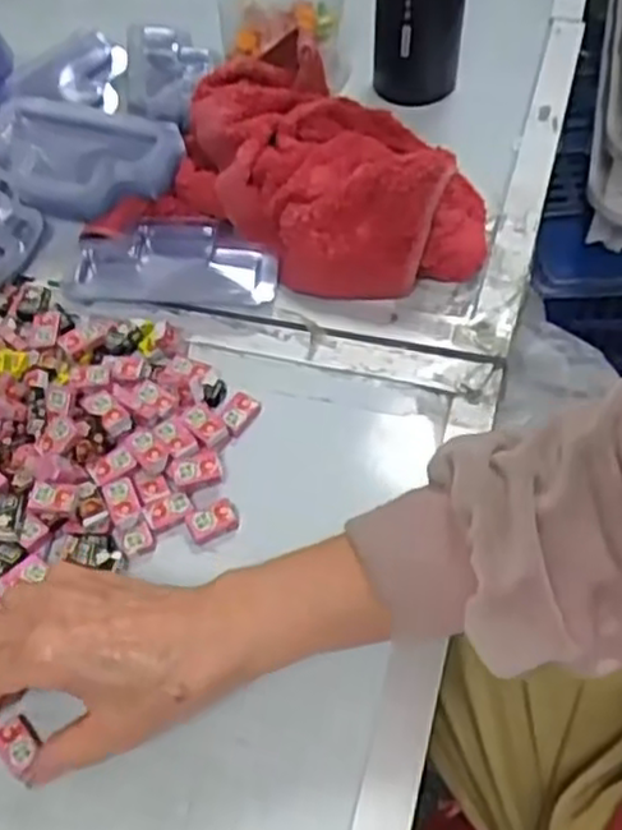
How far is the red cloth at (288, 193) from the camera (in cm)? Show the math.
Edge pixels: (92, 226), (484, 256)
Real span ≈ 26.2 cm
Span in pixels = √((484 − 92)² + (256 − 226)²) = 393 px
Focal length ≈ 860 px
Depth = focal length × real span / span in pixels = 860 × 26.2 / 393 = 57.3 cm
